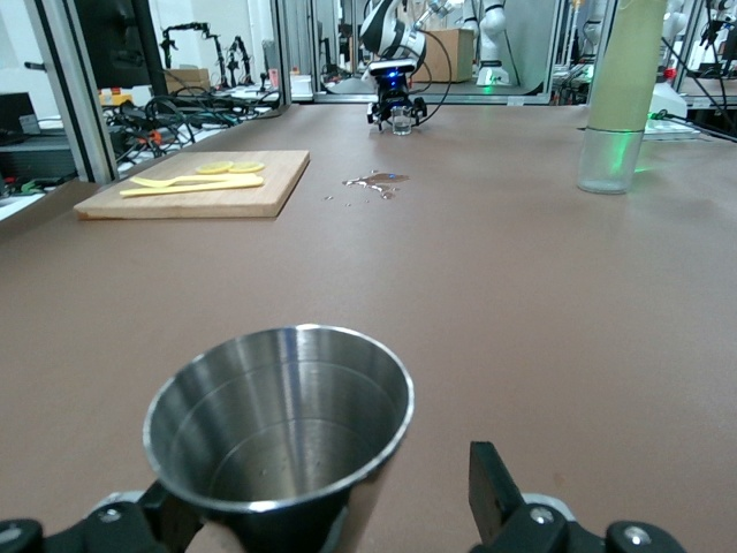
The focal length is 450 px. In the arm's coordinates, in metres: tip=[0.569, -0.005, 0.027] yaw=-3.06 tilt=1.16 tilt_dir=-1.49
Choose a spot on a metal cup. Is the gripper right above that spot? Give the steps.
Metal cup: at (279, 432)
Where the gripper would land: (351, 521)
Gap right in the picture ≈ -0.015 m
Gap up in the picture ≈ -0.025 m, after correcting for the viewing angle (in raw pixels, the point is above the landing spot)
Picture right, in the arm's axes = (cos(yaw), sin(yaw)) = (cos(-3.06), sin(-3.06)) = (-0.997, -0.082)
Picture up, in the arm's axes = (-sin(yaw), cos(yaw)) = (0.082, -0.997)
Move = gap right * picture right + gap up * picture up = -0.015 * (-0.997, -0.082) + (-0.025) * (0.082, -0.997) = (0.013, 0.026) m
Goal = tip + move = (0.569, -0.005) + (0.013, 0.026) = (0.582, 0.021) m
Distance to move = sqrt(0.013^2 + 0.026^2) = 0.029 m
Lined up (within 0.02 m)? 0.029 >= 0.02, so no
